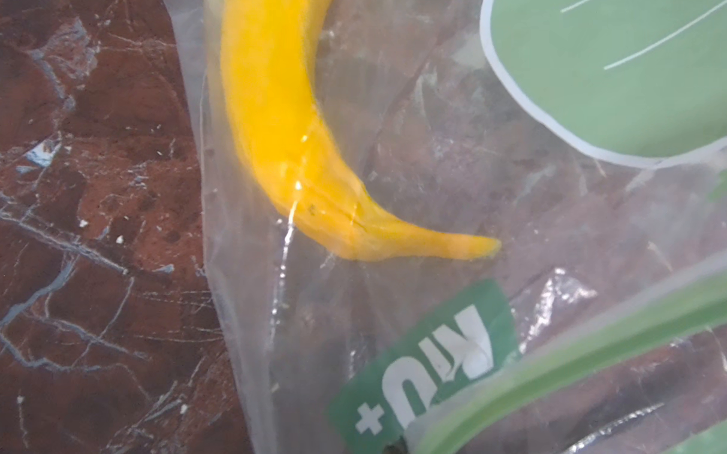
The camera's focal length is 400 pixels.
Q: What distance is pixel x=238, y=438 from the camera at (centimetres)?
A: 13.8
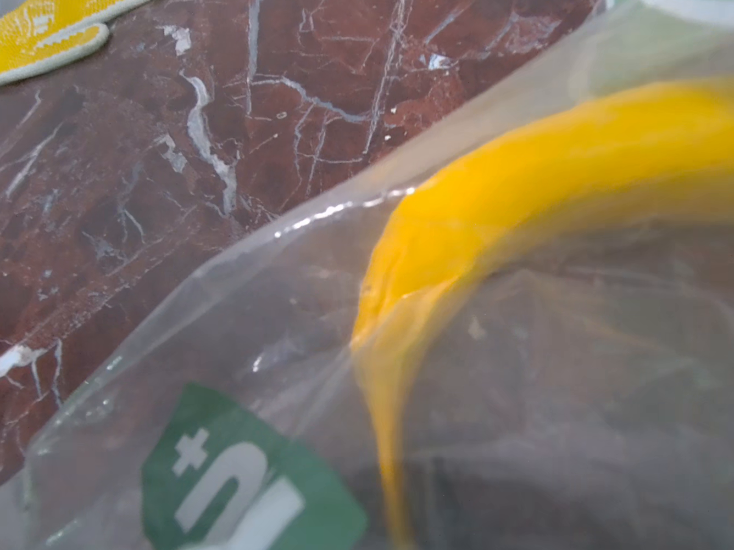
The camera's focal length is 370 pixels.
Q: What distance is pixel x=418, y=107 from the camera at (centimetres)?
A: 16.1
